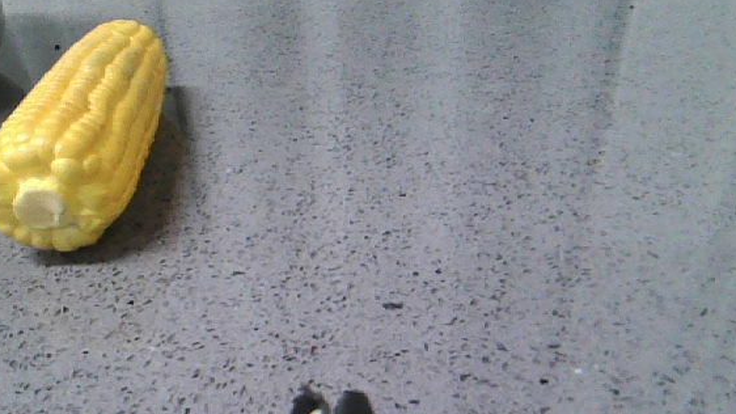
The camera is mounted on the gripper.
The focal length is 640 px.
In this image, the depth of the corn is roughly 210 millimetres.
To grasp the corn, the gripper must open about 50 millimetres.
